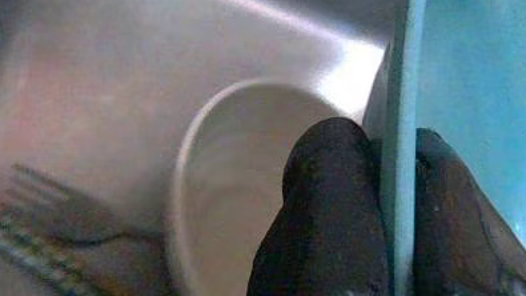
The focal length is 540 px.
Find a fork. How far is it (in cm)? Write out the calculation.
Location: (71, 218)
Opposite edges: (67, 245), (91, 196)
Span in pixels = √((91 − 67)² + (245 − 196)²) = 55 px
Real span ≈ 2.4 cm
Depth = focal length × real span ÷ span in pixels = 540 × 2.4 ÷ 55 = 23.6 cm
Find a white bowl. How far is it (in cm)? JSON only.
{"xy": [240, 140], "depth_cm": 31.7}
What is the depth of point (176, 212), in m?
0.241
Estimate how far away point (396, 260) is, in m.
0.065
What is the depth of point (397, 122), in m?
0.074
